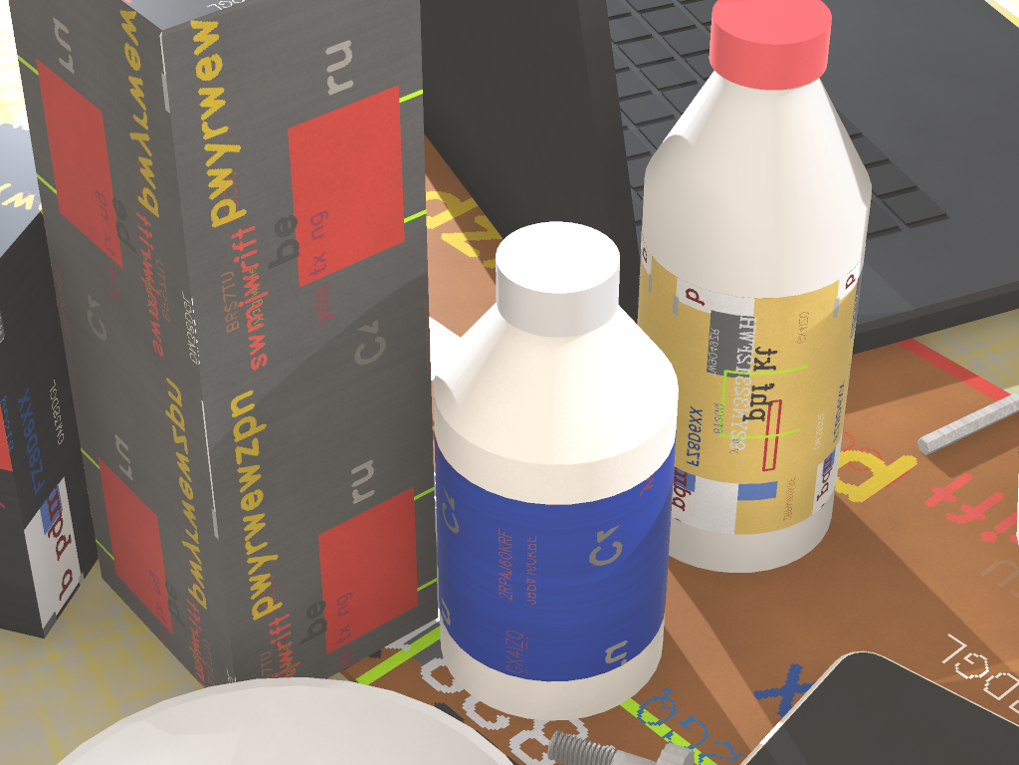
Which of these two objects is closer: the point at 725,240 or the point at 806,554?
the point at 725,240

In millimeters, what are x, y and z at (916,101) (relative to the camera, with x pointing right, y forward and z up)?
(151, 802, 105)

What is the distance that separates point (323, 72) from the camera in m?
0.477

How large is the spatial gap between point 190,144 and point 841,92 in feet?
1.306

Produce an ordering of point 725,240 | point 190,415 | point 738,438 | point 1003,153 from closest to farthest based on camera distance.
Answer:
point 190,415 < point 725,240 < point 738,438 < point 1003,153

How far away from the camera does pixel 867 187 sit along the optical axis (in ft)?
1.857

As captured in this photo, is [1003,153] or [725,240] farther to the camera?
[1003,153]

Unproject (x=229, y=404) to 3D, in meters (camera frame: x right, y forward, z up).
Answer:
(-0.066, 0.510, -0.005)

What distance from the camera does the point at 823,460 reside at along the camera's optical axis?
607 millimetres

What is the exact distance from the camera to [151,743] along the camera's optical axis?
0.539 metres

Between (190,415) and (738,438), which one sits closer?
(190,415)

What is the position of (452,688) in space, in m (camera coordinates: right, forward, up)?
(-0.016, 0.585, -0.083)

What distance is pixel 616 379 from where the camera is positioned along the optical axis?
52.3cm

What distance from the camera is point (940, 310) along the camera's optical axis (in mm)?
702

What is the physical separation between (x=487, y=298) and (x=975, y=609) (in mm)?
203

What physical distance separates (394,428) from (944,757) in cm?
16.5

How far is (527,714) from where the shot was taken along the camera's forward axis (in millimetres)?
575

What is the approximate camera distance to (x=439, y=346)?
70.4 centimetres

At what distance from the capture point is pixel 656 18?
0.849m

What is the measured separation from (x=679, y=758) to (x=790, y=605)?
85 millimetres

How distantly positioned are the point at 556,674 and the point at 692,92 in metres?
0.308

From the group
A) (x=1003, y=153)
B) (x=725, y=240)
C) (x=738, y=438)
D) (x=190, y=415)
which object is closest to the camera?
(x=190, y=415)

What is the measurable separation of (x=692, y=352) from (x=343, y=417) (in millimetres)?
100
